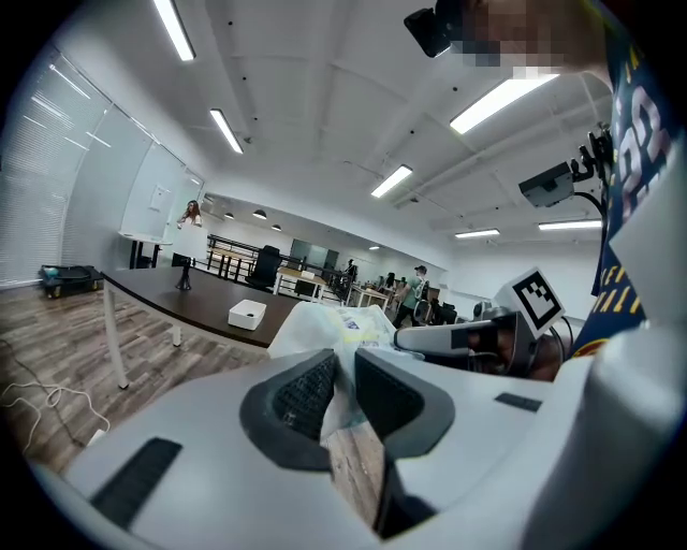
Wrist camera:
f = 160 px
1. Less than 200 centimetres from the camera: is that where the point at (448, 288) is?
no
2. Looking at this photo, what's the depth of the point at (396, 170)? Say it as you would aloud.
two hundred fifteen centimetres
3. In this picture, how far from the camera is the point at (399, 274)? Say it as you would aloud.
five hundred eighty-two centimetres
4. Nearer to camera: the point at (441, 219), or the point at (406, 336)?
the point at (406, 336)
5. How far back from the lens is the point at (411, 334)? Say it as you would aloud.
sixteen centimetres
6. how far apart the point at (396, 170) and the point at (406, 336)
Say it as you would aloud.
two hundred sixty-seven centimetres
